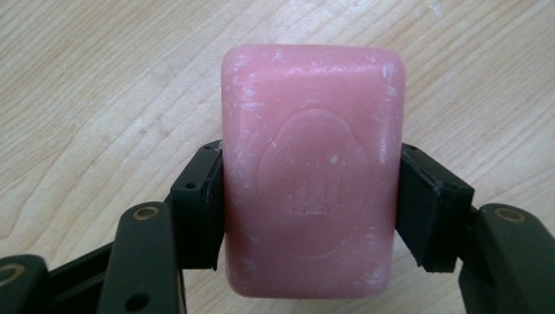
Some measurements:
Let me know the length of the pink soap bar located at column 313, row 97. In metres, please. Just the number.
0.071
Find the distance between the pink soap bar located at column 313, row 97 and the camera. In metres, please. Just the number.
0.073
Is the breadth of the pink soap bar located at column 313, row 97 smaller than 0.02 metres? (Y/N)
N
